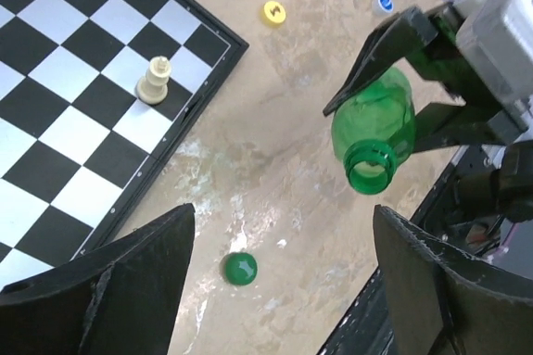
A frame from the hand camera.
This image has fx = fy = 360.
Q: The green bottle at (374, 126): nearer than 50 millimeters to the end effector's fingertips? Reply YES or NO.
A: NO
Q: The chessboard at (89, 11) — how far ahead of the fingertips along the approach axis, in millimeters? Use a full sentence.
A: The along-axis distance from the fingertips to the chessboard at (89, 11) works out to 218 millimeters.
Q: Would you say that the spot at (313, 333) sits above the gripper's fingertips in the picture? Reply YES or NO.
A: NO.
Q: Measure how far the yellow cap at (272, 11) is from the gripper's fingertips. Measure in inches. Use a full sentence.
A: Measured at the fingertips, my distance to the yellow cap at (272, 11) is 13 inches.
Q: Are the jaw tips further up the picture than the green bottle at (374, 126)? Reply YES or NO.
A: NO.
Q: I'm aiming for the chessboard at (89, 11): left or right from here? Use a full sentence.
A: To line up with the chessboard at (89, 11), the gripper must shift left.
